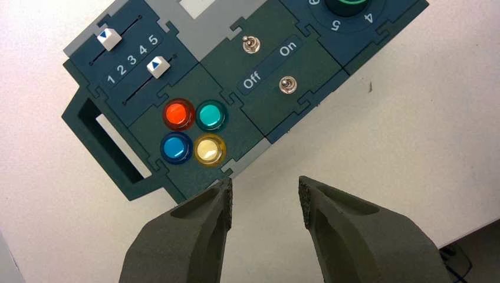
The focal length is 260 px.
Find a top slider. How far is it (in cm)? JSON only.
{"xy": [108, 39], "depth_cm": 24.7}
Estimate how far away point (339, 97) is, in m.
0.328
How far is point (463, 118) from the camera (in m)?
0.316
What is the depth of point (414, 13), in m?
0.239
